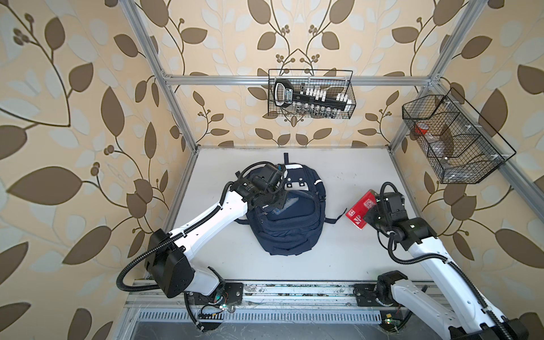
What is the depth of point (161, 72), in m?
0.909
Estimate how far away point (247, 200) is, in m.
0.526
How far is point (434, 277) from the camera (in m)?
0.473
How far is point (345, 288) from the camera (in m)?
0.771
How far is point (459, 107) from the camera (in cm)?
78.4
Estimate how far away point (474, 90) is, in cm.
73.6
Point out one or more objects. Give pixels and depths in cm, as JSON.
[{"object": "aluminium cage frame", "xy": [535, 203], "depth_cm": 53.8}, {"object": "black socket wrench set", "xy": [302, 98], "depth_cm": 86.5}]
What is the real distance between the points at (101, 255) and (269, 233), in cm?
52.9
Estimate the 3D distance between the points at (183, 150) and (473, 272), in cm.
138.6
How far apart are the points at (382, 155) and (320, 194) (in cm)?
50.7
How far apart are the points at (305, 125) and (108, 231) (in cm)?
94.8
